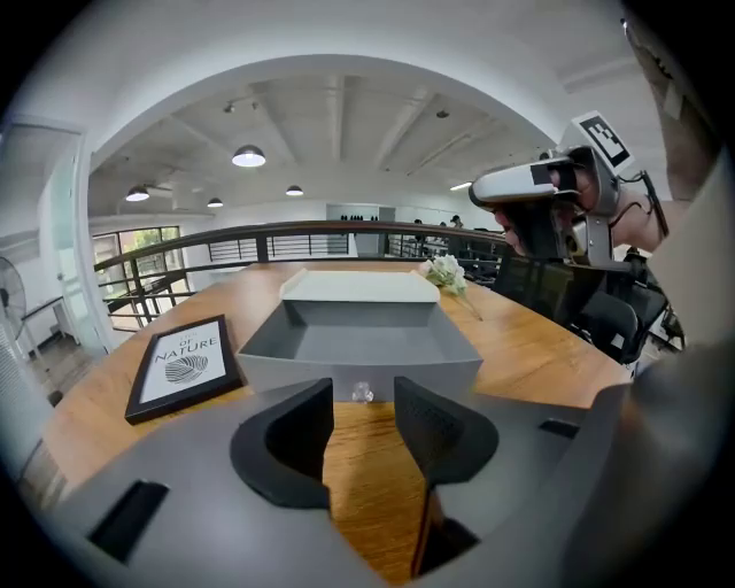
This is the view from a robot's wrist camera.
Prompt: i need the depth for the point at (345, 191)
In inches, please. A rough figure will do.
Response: 234 in

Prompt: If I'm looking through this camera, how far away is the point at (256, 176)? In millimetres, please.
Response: 4945 mm

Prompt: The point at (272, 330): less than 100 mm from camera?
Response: no

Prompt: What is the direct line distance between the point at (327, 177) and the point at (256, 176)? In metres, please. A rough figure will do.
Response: 2.64 m

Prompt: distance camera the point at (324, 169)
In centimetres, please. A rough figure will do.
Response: 540 cm

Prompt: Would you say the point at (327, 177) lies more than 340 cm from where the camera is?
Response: yes

